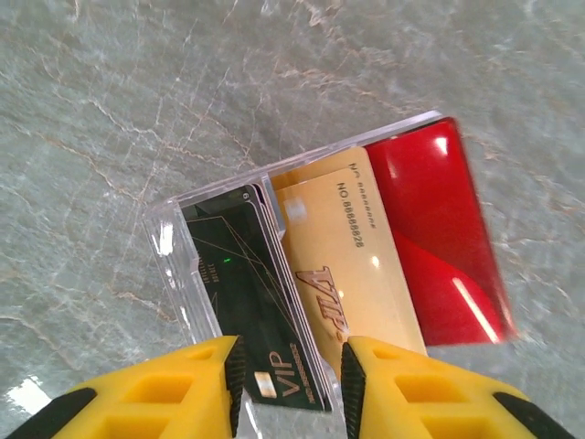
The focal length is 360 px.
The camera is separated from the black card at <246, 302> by 14 cm.
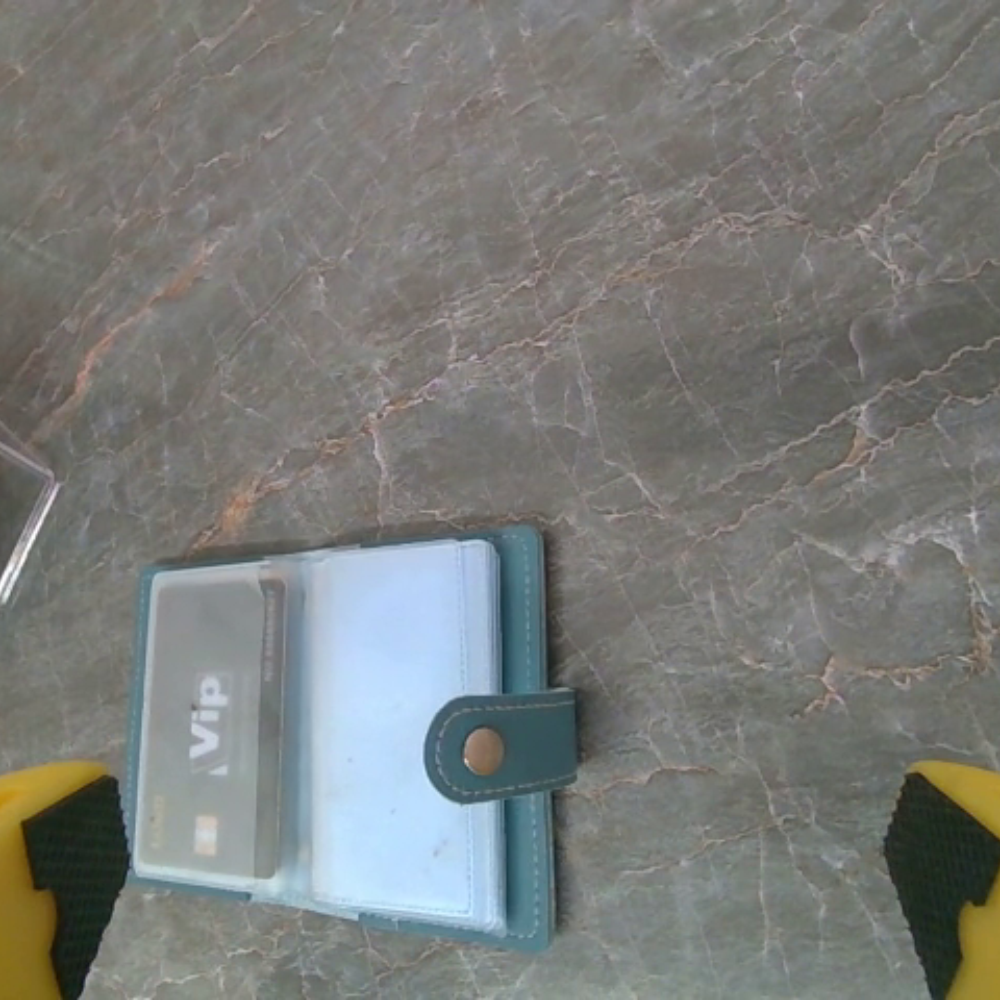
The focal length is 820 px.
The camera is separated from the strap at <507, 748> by 17 cm.
